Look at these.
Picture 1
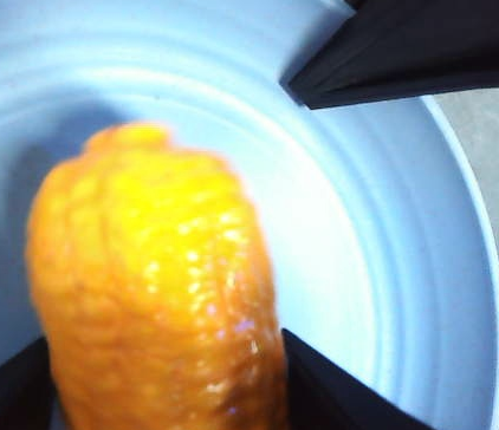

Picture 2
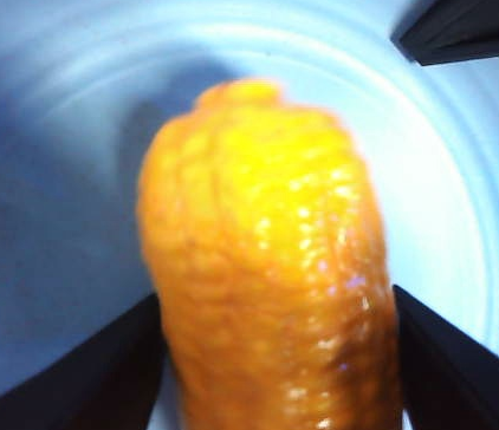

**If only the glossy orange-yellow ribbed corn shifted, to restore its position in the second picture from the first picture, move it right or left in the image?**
Right.

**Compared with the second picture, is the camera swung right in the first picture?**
Yes.

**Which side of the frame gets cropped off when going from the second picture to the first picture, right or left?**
Left.

